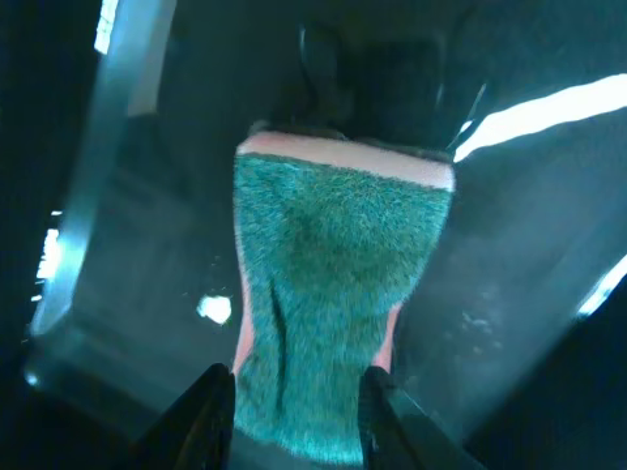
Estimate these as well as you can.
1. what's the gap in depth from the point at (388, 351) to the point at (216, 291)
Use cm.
3.1 cm.
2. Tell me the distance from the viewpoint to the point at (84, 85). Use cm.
12.7 cm.
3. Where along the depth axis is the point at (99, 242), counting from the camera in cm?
15.3 cm.
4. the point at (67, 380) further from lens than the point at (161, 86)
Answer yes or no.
Yes.
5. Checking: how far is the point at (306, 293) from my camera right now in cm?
11.3 cm.
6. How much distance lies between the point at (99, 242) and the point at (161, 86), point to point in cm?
6.2 cm.
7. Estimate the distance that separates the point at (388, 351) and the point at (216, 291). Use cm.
6.5 cm.
